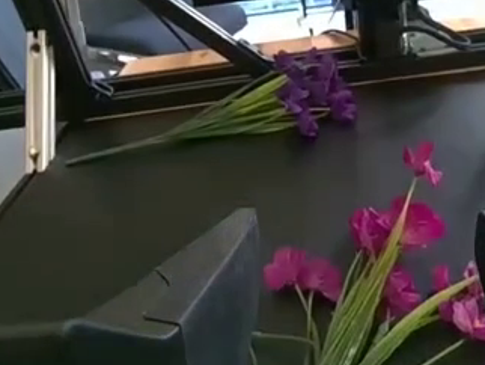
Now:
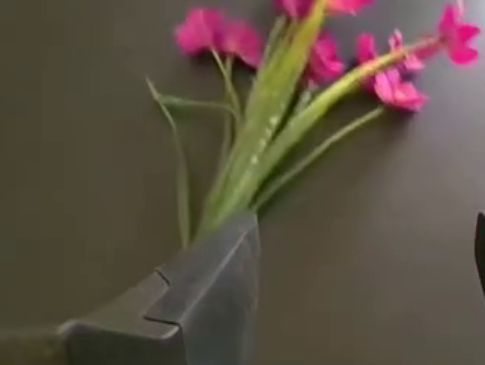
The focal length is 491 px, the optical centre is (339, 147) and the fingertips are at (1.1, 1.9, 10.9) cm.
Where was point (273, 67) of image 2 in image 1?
[352, 297]
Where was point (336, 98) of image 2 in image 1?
[415, 326]
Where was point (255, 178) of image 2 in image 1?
out of view
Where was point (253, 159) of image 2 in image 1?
out of view
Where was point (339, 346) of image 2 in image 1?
out of view
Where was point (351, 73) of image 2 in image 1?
[428, 301]
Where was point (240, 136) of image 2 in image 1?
out of view
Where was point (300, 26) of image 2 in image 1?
[377, 260]
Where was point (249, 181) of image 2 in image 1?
out of view
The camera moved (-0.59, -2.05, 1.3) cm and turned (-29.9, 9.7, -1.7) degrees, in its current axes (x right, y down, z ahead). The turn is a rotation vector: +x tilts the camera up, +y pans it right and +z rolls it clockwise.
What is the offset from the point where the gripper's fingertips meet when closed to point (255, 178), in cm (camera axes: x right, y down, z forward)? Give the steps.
In image 1: out of view, so can't triangulate
Depth by eye: about 23.4 cm
Right of the camera = (x - centre x) * depth / focal length = (255 - 339) * 23.4 / 491 = -4.0 cm
Down from the camera = (y - centre y) * depth / focal length = (178 - 147) * 23.4 / 491 = 1.5 cm
From the fingertips = (right, down, depth) - fingertips = (-4.0, 1.5, 23.4) - (1.1, 1.9, 10.9) = (-5.1, -0.4, 12.5) cm
Between the fingers? no
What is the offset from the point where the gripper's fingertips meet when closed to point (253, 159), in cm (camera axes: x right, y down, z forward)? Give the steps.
In image 1: out of view, so can't triangulate
Depth by eye: about 23.8 cm
Right of the camera = (x - centre x) * depth / focal length = (253 - 339) * 23.8 / 491 = -4.2 cm
Down from the camera = (y - centre y) * depth / focal length = (159 - 147) * 23.8 / 491 = 0.6 cm
From the fingertips = (right, down, depth) - fingertips = (-4.2, 0.6, 23.8) - (1.1, 1.9, 10.9) = (-5.3, -1.3, 12.9) cm
Between the fingers? no
